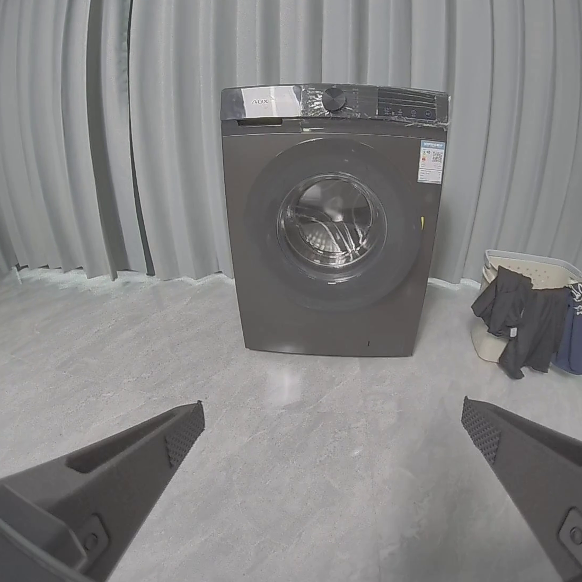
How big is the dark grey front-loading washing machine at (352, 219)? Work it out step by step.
Physical size ≈ 58.3 cm
Opposite edges: (228, 214), (436, 224)
Size in pixels = √((436 - 228)² + (224 - 214)²) = 208 px
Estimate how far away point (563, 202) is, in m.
1.209
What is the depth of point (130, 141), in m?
1.128
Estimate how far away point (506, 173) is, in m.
1.176
